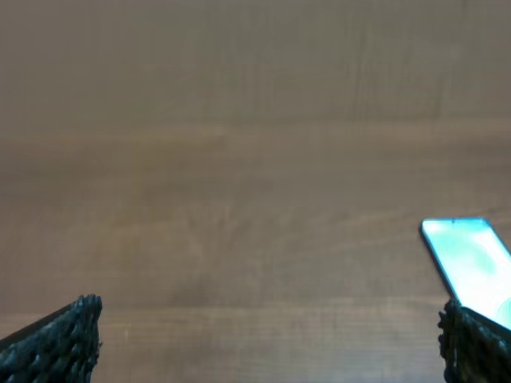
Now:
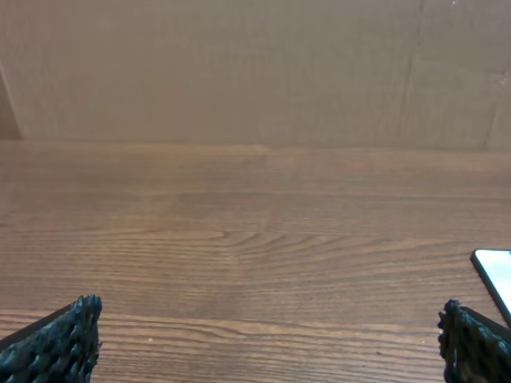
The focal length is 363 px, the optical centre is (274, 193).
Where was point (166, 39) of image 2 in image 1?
[112, 19]
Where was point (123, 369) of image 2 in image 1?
[104, 362]
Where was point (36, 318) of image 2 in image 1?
[12, 322]
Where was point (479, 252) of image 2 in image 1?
[426, 223]
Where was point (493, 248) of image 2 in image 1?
[438, 217]
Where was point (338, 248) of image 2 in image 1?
[298, 228]
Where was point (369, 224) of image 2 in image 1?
[327, 202]
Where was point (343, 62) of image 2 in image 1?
[297, 37]
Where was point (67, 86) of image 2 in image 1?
[10, 72]
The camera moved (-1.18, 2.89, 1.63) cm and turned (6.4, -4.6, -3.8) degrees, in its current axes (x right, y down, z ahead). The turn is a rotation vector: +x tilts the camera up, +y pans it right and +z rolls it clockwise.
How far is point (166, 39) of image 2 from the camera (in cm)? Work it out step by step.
Same point in image 1: (112, 19)
Lens distortion: small
Without the rotation = (112, 19) rotated by (-6.4, 4.6, 3.8) degrees = (162, 62)
Disparity in y = 62 − 39 = 23 px
Pixels from centre = 62 − 193 = -131 px
Depth = (focal length × move down − pixels from centre × move ahead) ÷ disparity = (363 × 2.89 − (-131) × 1.63) ÷ 23 = (1049.07 − (-213.53)) ÷ 23 = 1262.6 ÷ 23 = 54.9 cm
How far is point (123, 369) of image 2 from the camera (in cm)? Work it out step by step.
Same point in image 1: (104, 362)
Lens distortion: small
Without the rotation = (104, 362) rotated by (-6.4, 4.6, 3.8) degrees = (117, 396)
Disparity in y = 396 − 369 = 27 px
Pixels from centre = 396 − 193 = 203 px
Depth = (focal length × move down − pixels from centre × move ahead) ÷ disparity = (363 × 2.89 − 203 × 1.63) ÷ 27 = (1049.07 − 330.89) ÷ 27 = 718.18 ÷ 27 = 26.6 cm
